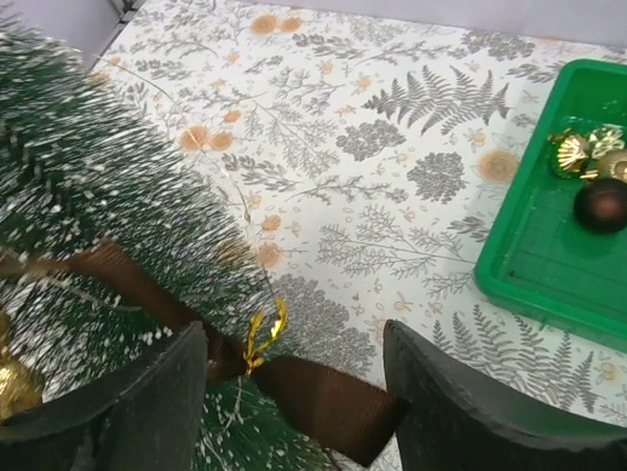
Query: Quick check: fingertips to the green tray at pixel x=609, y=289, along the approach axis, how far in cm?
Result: ~16.2 cm
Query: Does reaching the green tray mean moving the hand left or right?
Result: right
